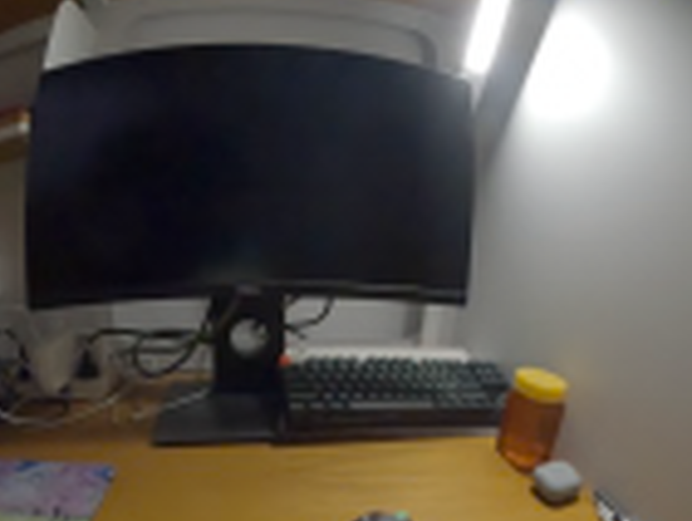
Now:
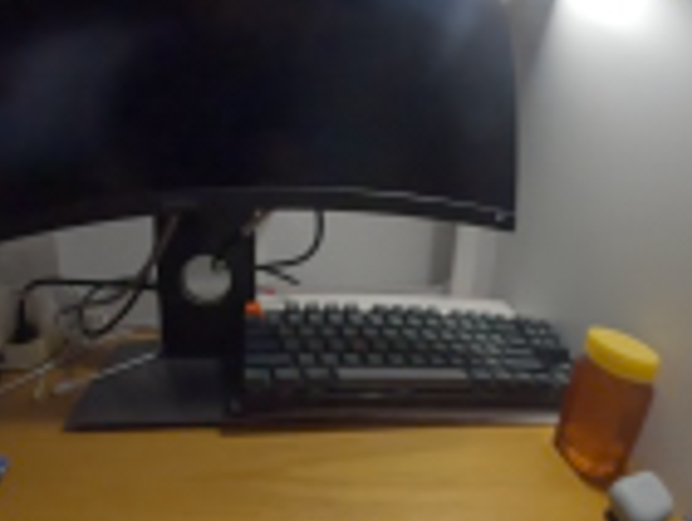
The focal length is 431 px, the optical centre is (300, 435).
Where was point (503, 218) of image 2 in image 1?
[458, 296]
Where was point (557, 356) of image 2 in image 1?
[498, 388]
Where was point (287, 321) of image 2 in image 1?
[310, 369]
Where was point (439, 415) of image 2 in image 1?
[416, 432]
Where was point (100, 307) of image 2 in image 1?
[155, 354]
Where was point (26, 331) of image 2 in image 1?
[90, 369]
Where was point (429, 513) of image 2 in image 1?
[414, 489]
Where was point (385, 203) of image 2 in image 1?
[381, 292]
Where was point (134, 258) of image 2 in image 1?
[178, 314]
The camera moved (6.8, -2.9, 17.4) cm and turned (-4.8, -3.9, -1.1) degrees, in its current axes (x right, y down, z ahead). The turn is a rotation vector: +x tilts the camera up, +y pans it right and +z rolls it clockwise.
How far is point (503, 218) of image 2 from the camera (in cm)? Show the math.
Match in image 1: (458, 296)
Lens distortion: too large to triangulate
Estimated depth ≈ 30.6 cm
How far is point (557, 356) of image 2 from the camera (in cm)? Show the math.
Match in image 1: (498, 388)
Lens distortion: too large to triangulate
Estimated depth ≈ 39.9 cm
